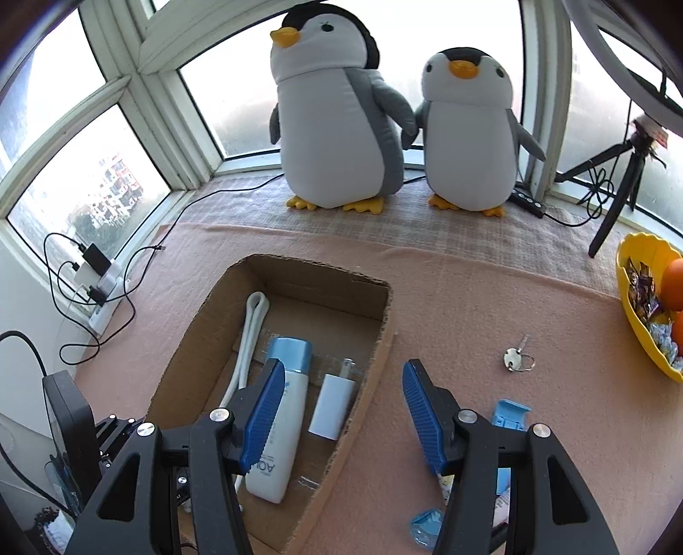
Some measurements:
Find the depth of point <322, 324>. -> Maybe 25.9 centimeters.
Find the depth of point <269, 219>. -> Maybe 38.9 centimeters.
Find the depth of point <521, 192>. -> Maybe 30.7 centimeters.
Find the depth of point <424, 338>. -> Maybe 23.3 centimeters.
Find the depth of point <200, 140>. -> Maybe 46.9 centimeters.
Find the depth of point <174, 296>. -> Maybe 34.6 centimeters.
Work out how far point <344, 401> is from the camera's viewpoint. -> Approximately 17.8 centimeters.
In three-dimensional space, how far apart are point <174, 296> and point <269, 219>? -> My estimate is 19.3 centimeters.
